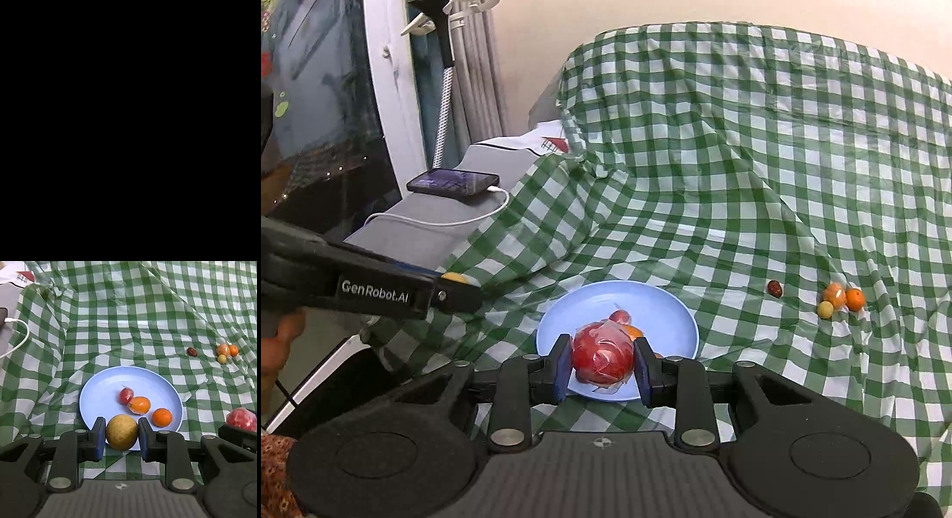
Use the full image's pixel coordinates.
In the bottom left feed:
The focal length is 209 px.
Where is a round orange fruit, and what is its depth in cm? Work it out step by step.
Position in the image: (162, 417)
Endpoints: (151, 417), (172, 417)
Size in pixels = 172 - 151 = 21 px
True size: about 3.9 cm
Depth = focal length * true size / size in pixels = 209 * 3.9 / 21 = 38.8 cm
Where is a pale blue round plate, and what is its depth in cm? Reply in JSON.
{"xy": [101, 392], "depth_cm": 41.6}
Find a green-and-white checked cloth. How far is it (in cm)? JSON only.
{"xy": [157, 282], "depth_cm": 58.0}
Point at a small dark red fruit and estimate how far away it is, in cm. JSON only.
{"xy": [191, 352], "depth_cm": 54.1}
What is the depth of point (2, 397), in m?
0.273
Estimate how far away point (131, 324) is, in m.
0.617
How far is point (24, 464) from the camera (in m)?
0.067
